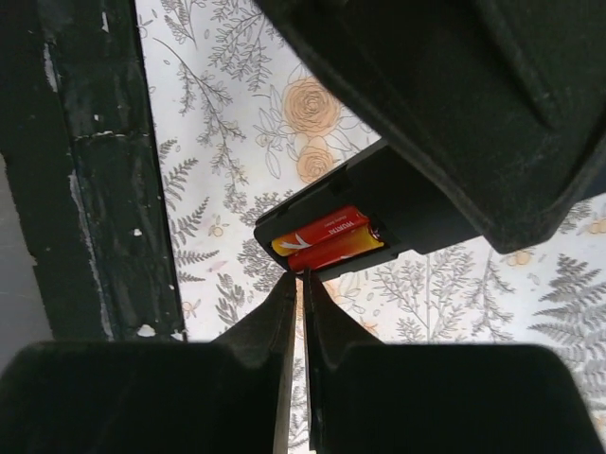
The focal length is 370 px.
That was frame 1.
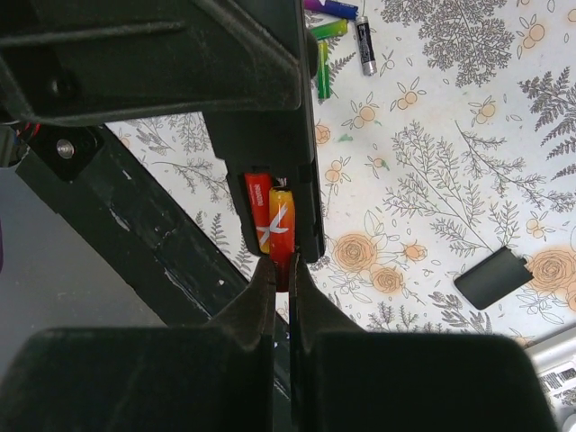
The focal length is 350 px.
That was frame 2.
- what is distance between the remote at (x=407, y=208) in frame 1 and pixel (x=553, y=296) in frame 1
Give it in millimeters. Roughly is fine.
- 254 mm
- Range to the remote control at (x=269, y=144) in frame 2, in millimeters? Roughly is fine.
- 121 mm
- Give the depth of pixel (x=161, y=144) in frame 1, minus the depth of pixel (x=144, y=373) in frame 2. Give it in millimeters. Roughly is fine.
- 237 mm
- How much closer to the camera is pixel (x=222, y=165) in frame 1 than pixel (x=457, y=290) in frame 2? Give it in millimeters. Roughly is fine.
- 60 mm
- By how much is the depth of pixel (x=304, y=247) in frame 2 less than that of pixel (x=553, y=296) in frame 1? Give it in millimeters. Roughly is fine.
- 134 mm
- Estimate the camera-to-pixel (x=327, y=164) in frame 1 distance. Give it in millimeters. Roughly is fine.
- 266 mm
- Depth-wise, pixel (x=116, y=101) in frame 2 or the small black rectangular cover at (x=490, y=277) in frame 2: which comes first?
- pixel (x=116, y=101) in frame 2
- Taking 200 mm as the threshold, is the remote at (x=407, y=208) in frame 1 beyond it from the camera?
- no
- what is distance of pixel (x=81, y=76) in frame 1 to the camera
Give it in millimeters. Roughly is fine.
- 260 mm
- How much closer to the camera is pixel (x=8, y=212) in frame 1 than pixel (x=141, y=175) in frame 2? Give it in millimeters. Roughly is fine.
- 70 mm
